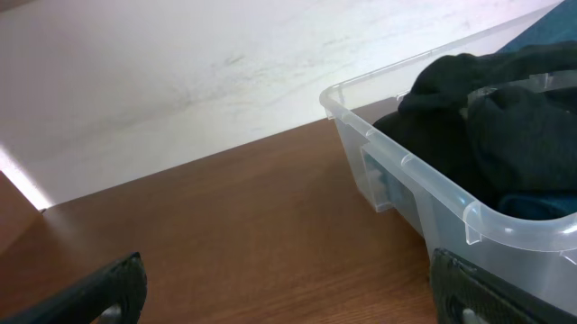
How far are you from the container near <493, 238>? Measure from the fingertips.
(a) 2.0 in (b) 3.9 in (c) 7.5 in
b

